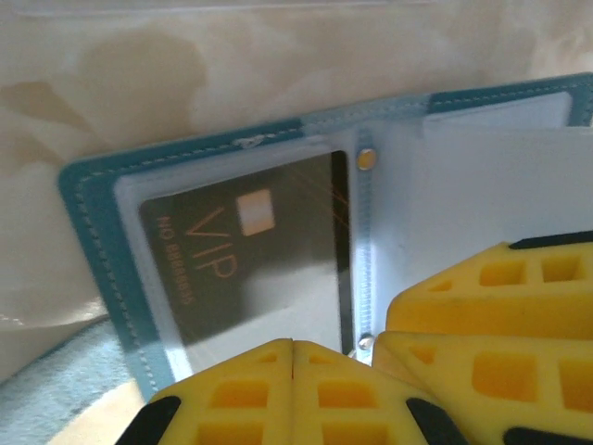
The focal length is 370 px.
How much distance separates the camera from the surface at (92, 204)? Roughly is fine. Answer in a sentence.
The surface at (92, 204) is at a depth of 8 cm.
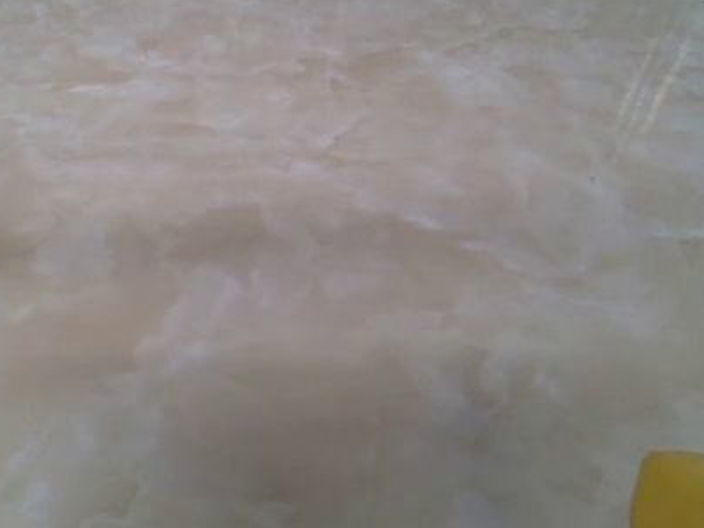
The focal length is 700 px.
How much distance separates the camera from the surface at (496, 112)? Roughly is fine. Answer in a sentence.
The surface at (496, 112) is at a depth of 30 cm.
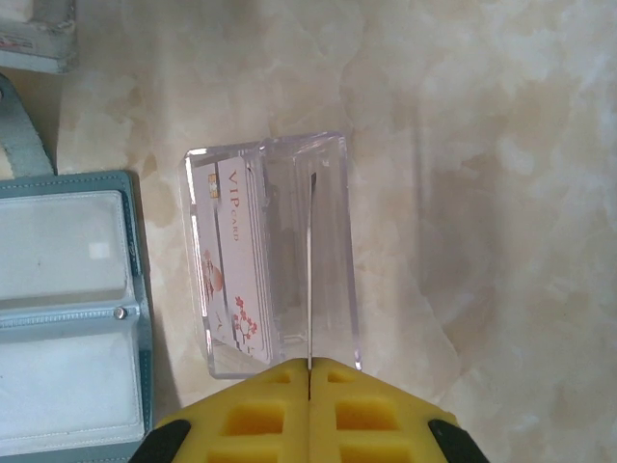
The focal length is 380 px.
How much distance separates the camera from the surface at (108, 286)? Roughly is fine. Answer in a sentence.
The surface at (108, 286) is at a depth of 20 cm.
